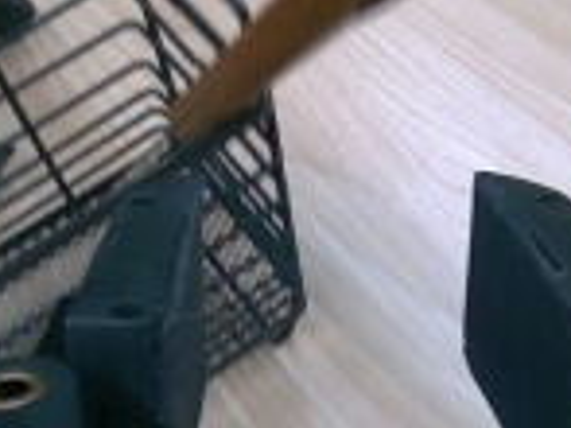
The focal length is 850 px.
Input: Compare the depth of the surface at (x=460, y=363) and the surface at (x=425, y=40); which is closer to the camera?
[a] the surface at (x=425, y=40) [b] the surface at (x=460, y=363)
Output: b
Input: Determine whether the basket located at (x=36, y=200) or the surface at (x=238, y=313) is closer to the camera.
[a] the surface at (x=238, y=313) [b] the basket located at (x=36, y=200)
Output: a
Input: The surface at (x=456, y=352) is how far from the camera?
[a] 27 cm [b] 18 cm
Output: a
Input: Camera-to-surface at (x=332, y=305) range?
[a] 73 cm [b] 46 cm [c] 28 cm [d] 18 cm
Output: c
